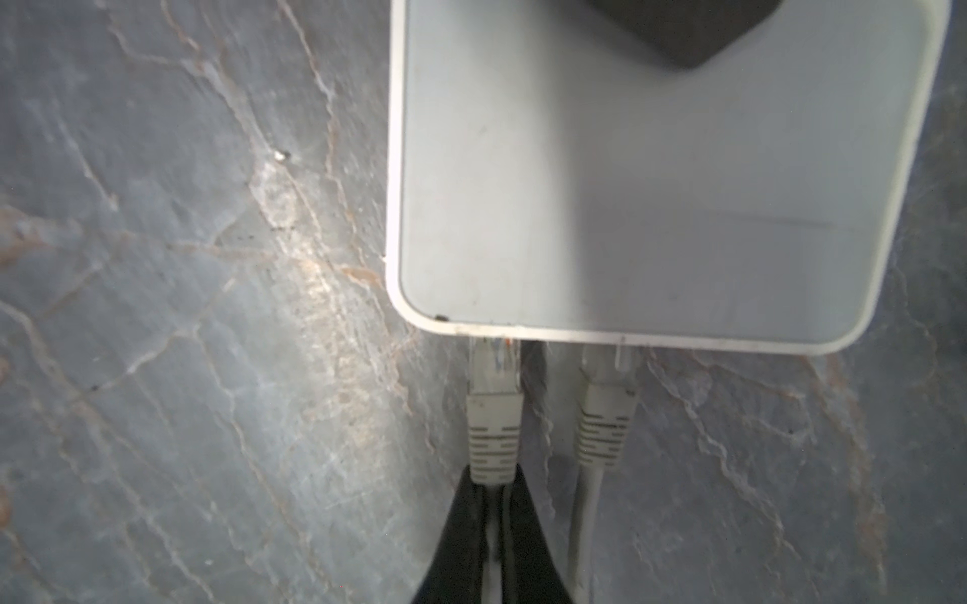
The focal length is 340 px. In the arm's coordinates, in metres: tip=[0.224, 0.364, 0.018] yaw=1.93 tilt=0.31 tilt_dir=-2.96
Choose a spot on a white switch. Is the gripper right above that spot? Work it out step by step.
White switch: pixel (653, 182)
Going straight down, the gripper lands at: (483, 468)
Offset right in the picture ≈ 0.035 m
Offset up in the picture ≈ 0.074 m
Picture right, in the arm's axes = (cos(yaw), sin(yaw)) = (cos(1.93), sin(1.93)) = (-0.352, 0.936)
Picture up, in the arm's axes = (-sin(yaw), cos(yaw)) = (-0.936, -0.352)
Move = offset right · picture right + offset up · picture up = 0.035 · (-0.352, 0.936) + 0.074 · (-0.936, -0.352) = (-0.082, 0.007) m
New position = tip + move = (0.224, 0.364) + (-0.082, 0.007) = (0.142, 0.371) m
Length of the move = √((-0.082)² + 0.007²) = 0.082 m
Lined up (within 0.02 m)? 0.082 ≥ 0.02, so no
